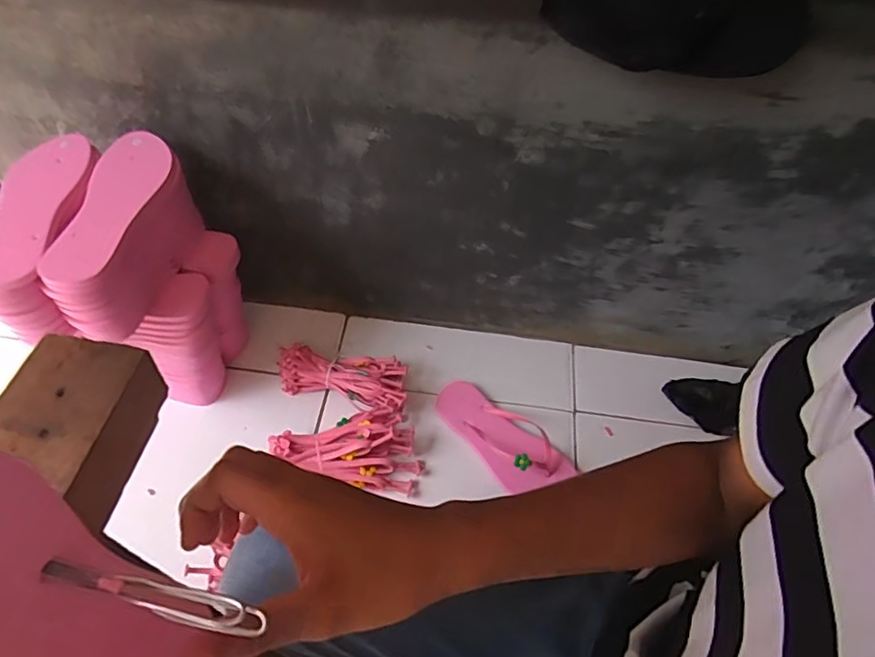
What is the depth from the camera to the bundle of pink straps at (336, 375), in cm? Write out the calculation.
Opposite edges: (278, 367), (404, 386)
Actual size across the view ~ 20.3 cm
Size in pixels = sqrt((404 - 278)**2 + (386 - 367)**2) = 127 px
Focal length ~ 540 px
Distance from the camera = focal length * actual size / size in pixels = 540 * 20.3 / 127 = 86.3 cm
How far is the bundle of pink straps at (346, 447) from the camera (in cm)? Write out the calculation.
Opposite edges: (270, 436), (418, 485)
Actual size across the view ~ 23.3 cm
Size in pixels = sqrt((418 - 270)**2 + (485 - 436)**2) = 156 px
Distance from the camera = focal length * actual size / size in pixels = 540 * 23.3 / 156 = 80.7 cm
